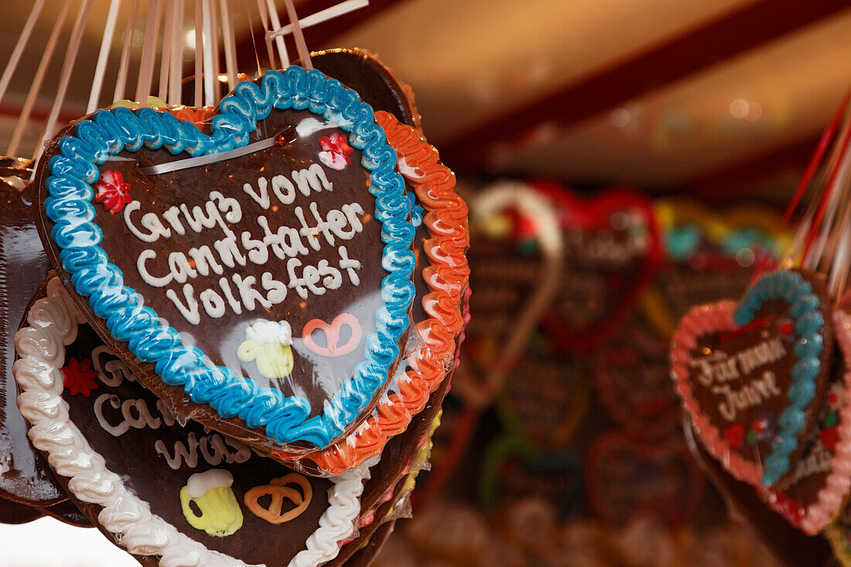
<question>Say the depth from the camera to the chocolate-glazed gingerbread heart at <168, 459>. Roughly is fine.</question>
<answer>Maybe 690 millimeters.</answer>
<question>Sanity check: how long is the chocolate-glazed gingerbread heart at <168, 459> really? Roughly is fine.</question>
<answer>Probably 190 millimeters.</answer>
